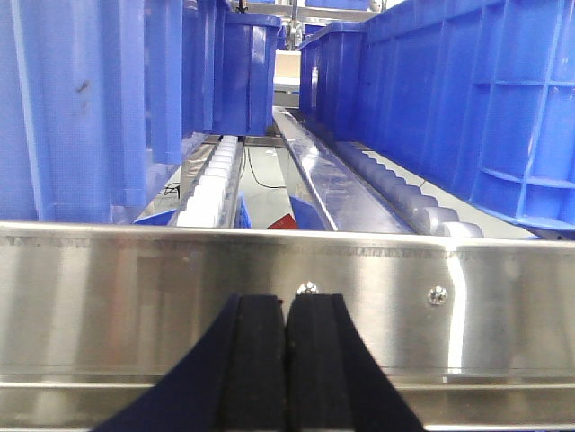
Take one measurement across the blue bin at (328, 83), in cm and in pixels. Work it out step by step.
Actual span ~ 15.6 cm
Edges: (325, 126), (333, 24)
Span in pixels = sqrt((333 - 325)**2 + (126 - 24)**2) = 102 px
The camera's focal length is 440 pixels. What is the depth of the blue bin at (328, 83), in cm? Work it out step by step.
Distance from the camera = focal length * actual span / span in pixels = 440 * 15.6 / 102 = 67.3 cm
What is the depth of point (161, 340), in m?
0.203
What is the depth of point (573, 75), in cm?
25.7
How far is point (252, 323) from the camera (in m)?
0.096
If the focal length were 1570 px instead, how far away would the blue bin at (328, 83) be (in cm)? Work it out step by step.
Distance from the camera = focal length * actual span / span in pixels = 1570 * 15.6 / 102 = 240.1 cm
